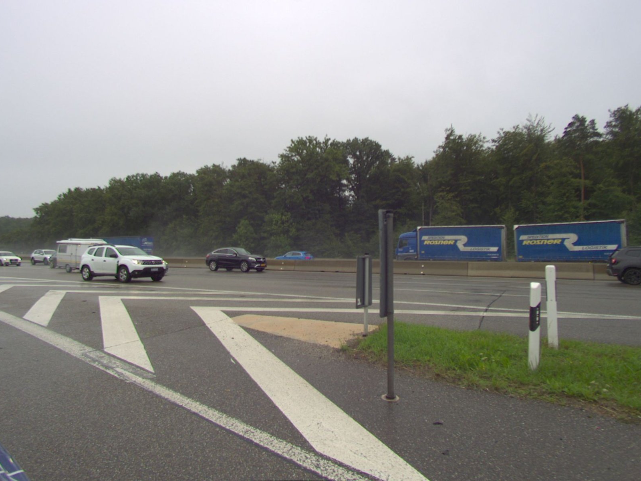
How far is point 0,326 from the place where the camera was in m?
6.92

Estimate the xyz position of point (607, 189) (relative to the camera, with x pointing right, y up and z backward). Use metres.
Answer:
(43.75, 7.56, -63.41)

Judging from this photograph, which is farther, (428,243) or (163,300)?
(428,243)

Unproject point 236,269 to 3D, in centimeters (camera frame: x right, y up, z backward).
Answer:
(-589, -196, -2763)

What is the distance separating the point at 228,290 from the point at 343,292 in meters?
3.75

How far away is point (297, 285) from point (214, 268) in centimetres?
1456

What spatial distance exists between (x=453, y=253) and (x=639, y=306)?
29.9 meters

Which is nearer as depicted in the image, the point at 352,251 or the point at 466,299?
the point at 466,299

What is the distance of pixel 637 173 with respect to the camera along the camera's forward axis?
72.7 m

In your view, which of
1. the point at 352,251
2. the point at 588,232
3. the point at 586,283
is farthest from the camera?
the point at 352,251

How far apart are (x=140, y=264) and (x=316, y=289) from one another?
325 inches

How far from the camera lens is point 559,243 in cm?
3485

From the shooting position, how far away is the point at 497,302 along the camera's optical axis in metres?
10.1

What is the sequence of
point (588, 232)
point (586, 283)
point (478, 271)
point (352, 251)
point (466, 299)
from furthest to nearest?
point (352, 251), point (588, 232), point (478, 271), point (586, 283), point (466, 299)

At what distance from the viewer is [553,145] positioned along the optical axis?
77.3 meters

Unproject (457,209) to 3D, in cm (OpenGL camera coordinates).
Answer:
(2471, 545, -7398)

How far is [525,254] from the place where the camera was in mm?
35791

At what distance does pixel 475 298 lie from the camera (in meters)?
11.3

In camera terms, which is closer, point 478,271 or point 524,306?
point 524,306

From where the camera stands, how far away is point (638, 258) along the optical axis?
17.6m

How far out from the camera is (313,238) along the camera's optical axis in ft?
250

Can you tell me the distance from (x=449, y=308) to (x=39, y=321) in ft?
27.0

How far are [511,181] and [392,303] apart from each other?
82.0 m
